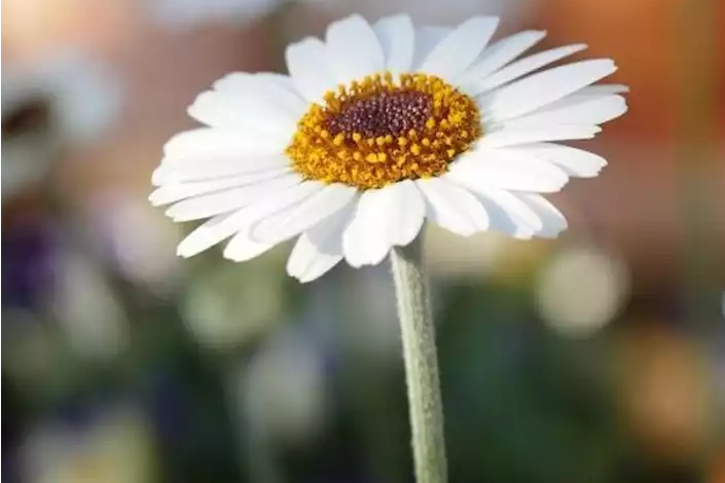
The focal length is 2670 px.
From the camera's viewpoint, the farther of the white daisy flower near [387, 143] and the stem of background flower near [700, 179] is the stem of background flower.
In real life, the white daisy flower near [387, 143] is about 50 millimetres long.
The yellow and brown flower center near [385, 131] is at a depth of 279 millimetres.
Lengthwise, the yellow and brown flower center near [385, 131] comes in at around 21 millimetres.
